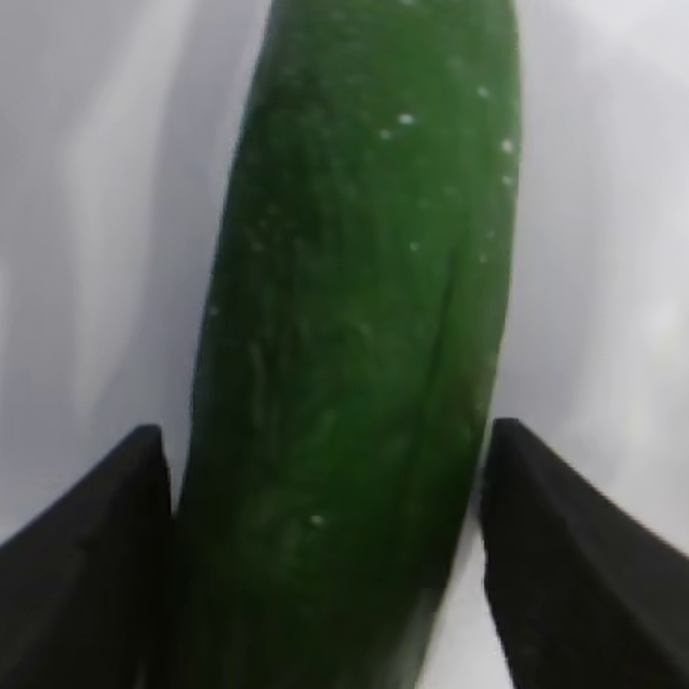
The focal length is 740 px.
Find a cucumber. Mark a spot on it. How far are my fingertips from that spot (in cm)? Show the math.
Where the fingertips would meet: pixel (321, 475), depth ≈ 12.1 cm
Cucumber: pixel (358, 308), depth ≈ 9.0 cm
Ahead = object depth − fingertip depth = 9.0 − 12.1 = -3.1 cm
Right of the fingertips ≈ 0.5 cm
Down from the fingertips ≈ -2.7 cm
Distance = √(ahead² + right² + down²) = √((-3.1)² + 0.5² + (-2.7)²) = 4.1 cm
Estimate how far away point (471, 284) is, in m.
0.094
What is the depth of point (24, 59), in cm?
15.8
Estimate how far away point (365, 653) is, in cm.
9.5
